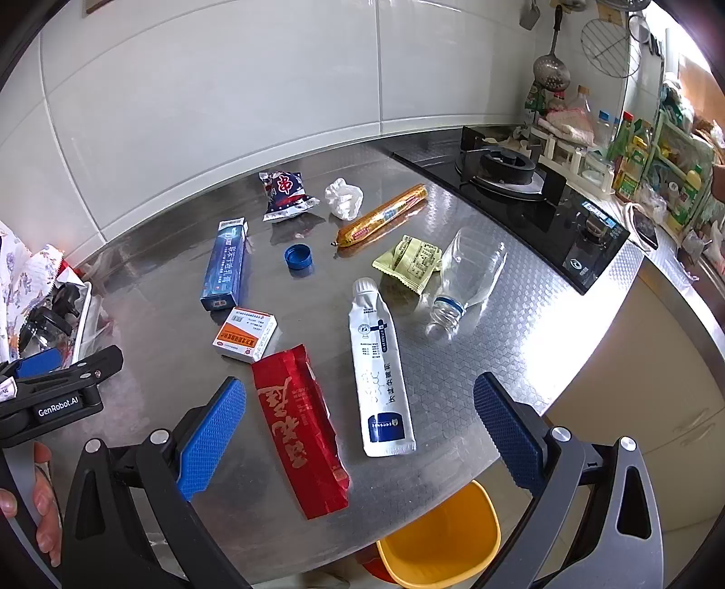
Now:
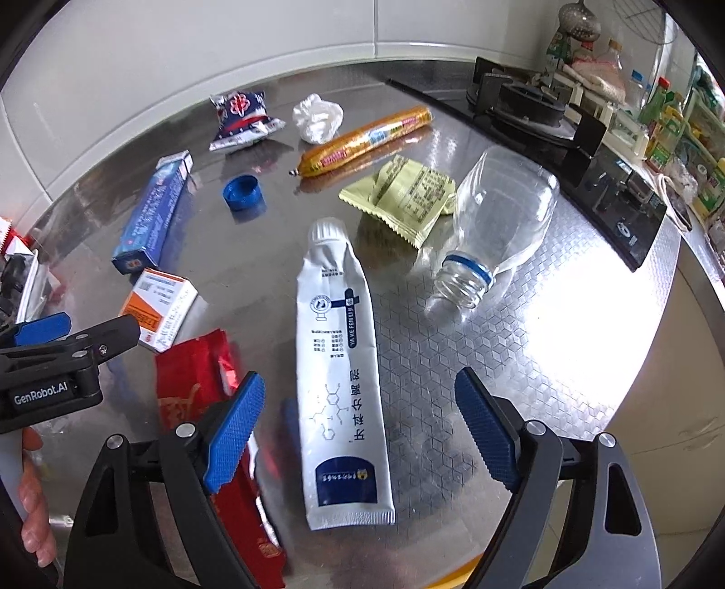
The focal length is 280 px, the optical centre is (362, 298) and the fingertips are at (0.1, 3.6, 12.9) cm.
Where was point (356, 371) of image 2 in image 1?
[388, 364]
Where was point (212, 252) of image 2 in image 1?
[281, 298]
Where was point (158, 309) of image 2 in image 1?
[254, 333]
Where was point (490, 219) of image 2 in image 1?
[461, 274]
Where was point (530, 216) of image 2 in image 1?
[486, 271]
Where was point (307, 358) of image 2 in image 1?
[359, 358]
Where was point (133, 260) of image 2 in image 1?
[220, 300]
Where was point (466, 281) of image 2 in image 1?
[448, 312]
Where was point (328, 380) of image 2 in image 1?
[372, 370]
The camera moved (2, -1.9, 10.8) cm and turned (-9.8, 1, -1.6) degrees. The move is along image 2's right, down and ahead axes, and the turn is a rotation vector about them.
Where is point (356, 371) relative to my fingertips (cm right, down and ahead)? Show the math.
Match in image 1: (388, 364)
Lens distortion: small
Without the rotation = (388, 364) rotated by (9.8, -1, 1.6) degrees = (381, 316)
Disparity in y = 316 - 371 = -55 px
Pixels from centre = 316 - 298 = 18 px
Depth = (focal length * move down - pixels from centre * move ahead) / disparity = (280 * (-1.9) - 18 * 10.8) / (-55) = (-532 - 194.4) / (-55) = -726.4 / (-55) = 13.2 cm
Right of the camera = (x - centre x) * depth / focal length = (356 - 362) * 13.2 / 280 = -0.3 cm
Down from the camera = (y - centre y) * depth / focal length = (371 - 298) * 13.2 / 280 = 3.4 cm
Offset = (right, down, depth) - fingertips = (-0.3, 3.4, 13.2) - (0.1, 3.6, 12.9) = (-0.4, -0.2, 0.3) cm
Would the fingertips close on that exact spot? yes
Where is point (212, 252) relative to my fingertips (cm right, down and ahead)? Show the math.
Match in image 1: (281, 298)
Lens distortion: too large to triangulate
Estimated depth ≈ 18.7 cm
Right of the camera ≈ -11.3 cm
Down from the camera ≈ -3.5 cm
Offset = (right, down, depth) - fingertips = (-11.3, -3.5, 18.7) - (0.1, 3.6, 12.9) = (-11.4, -7.1, 5.8) cm
Would the fingertips close on that exact spot? no
